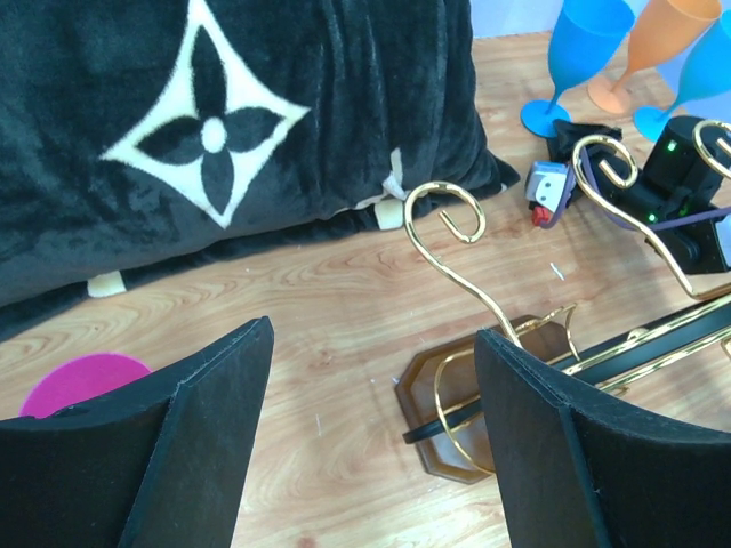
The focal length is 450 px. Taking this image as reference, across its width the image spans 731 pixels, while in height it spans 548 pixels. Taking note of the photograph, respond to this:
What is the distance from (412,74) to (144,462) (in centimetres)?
35.7

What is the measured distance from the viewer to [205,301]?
47.6 cm

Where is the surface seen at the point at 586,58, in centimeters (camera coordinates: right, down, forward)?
(25.8, -26.4, 53.2)

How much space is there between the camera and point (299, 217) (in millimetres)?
433

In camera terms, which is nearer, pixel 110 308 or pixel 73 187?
pixel 73 187

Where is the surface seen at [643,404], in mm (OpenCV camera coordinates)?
(313, 146, 509)

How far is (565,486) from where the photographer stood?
0.077m

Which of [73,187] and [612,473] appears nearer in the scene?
[612,473]

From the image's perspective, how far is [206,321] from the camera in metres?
0.468

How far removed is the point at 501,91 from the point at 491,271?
309 mm

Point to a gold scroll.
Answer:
(458,233)

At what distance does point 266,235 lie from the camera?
494mm

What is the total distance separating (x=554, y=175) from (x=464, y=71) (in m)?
0.177

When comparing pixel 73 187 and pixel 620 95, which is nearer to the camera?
pixel 73 187

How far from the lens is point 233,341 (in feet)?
0.394

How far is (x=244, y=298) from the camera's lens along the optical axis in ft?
1.589

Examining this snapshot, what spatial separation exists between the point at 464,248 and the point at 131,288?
0.380 meters

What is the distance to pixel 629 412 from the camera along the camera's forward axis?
0.261ft
